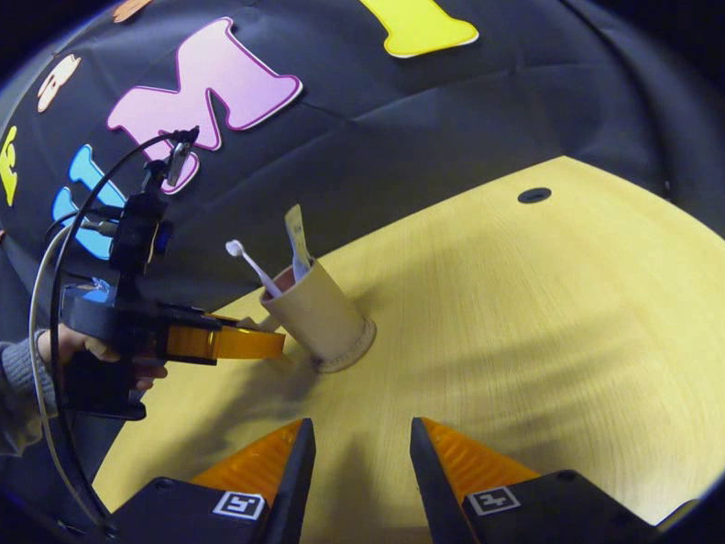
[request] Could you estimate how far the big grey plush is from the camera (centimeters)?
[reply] I don't see a big grey plush.
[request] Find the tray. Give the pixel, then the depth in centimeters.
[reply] This photo doesn't show any tray.
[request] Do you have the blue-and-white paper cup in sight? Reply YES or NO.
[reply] NO
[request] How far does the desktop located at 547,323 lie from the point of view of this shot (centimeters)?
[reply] Depth: 20.1 centimetres.
